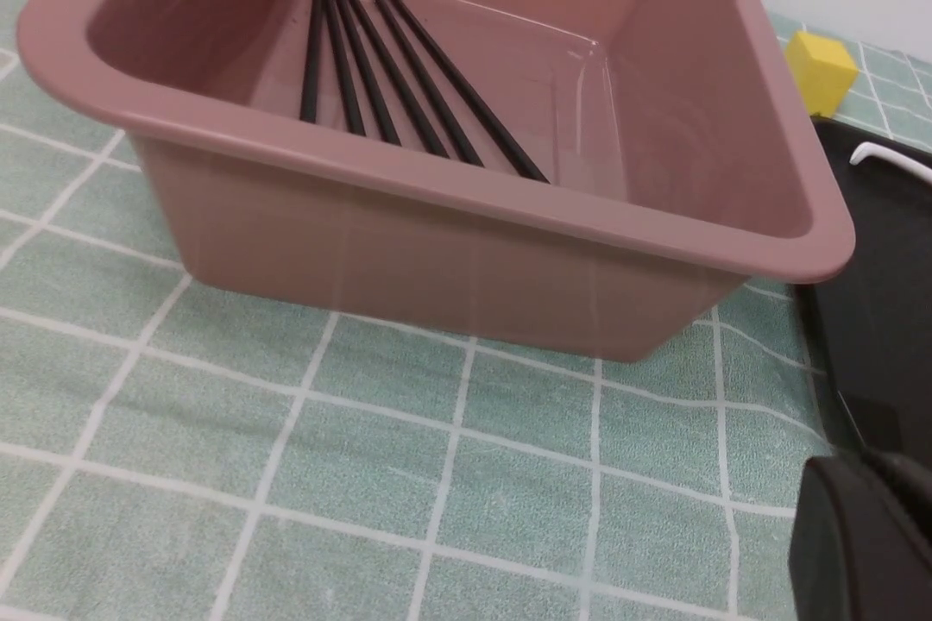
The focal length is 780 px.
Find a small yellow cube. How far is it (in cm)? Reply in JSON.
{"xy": [821, 70], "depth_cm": 46.7}
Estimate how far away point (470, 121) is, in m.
0.365
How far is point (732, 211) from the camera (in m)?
0.281
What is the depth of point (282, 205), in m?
0.210
